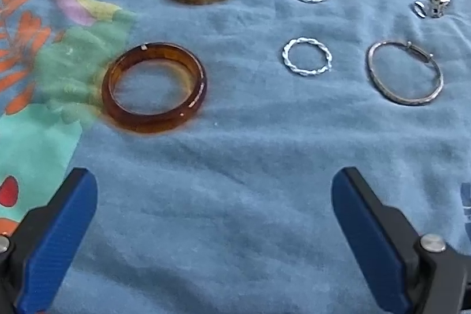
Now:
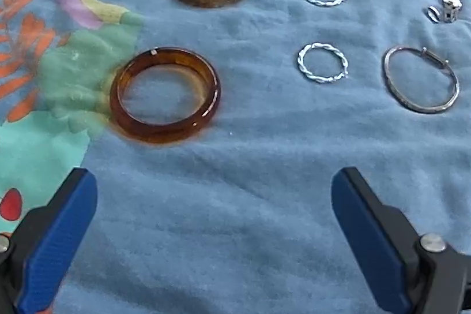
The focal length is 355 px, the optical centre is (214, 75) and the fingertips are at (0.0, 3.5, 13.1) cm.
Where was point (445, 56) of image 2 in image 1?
[430, 50]
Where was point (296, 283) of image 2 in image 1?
[275, 266]
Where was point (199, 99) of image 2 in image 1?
[186, 91]
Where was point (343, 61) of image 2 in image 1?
[327, 55]
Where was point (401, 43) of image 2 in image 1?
[386, 37]
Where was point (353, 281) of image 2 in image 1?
[332, 266]
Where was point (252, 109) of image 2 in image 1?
[236, 100]
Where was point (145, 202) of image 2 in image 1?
[131, 187]
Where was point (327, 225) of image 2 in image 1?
[306, 211]
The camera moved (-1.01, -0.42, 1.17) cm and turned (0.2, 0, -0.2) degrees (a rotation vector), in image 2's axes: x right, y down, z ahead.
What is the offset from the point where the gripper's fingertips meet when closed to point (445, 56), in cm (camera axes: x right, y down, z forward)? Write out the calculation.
Same point in image 1: (430, 50)
Lens distortion: too large to triangulate
Depth by eye ≈ 26.8 cm
Right of the camera ≈ 20.6 cm
Down from the camera ≈ -1.6 cm
From the fingertips = (right, down, depth) - fingertips = (20.6, -1.6, 26.8) - (0.0, 3.5, 13.1) = (20.6, -5.1, 13.7) cm
Between the fingers? no
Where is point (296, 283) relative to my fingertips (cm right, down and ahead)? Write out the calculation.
Same point in image 1: (275, 266)
Lens distortion: too large to triangulate
Depth by eye ≈ 15.6 cm
Right of the camera ≈ 4.2 cm
Down from the camera ≈ 10.7 cm
From the fingertips = (right, down, depth) - fingertips = (4.2, 10.7, 15.6) - (0.0, 3.5, 13.1) = (4.2, 7.2, 2.5) cm
Between the fingers? no
